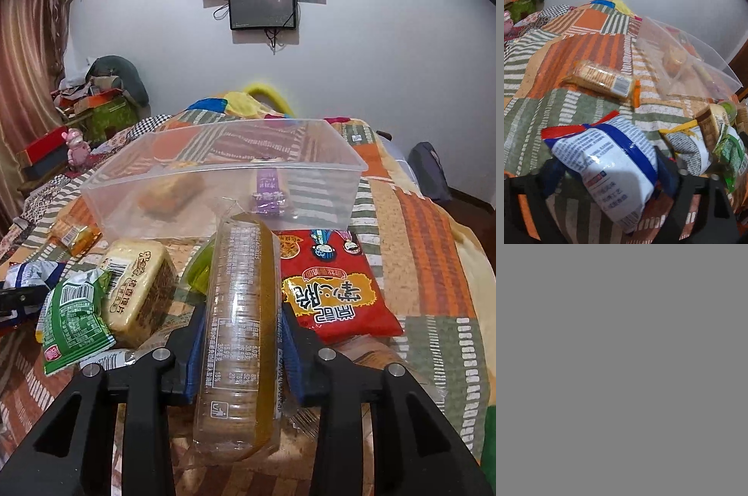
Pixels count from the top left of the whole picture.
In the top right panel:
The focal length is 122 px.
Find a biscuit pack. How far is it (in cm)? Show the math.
Pixel: (601, 80)
Opposite edges: (573, 70), (634, 89)
Apparent span = sqrt((634 - 573)**2 + (89 - 70)**2) = 64 px
True span ~ 8.3 cm
Depth = focal length * true span / apparent span = 122 * 8.3 / 64 = 15.8 cm
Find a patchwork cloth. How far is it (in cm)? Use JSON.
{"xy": [510, 105], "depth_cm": 15.8}
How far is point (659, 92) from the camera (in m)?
0.17
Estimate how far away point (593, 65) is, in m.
0.15
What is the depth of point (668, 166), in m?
0.08
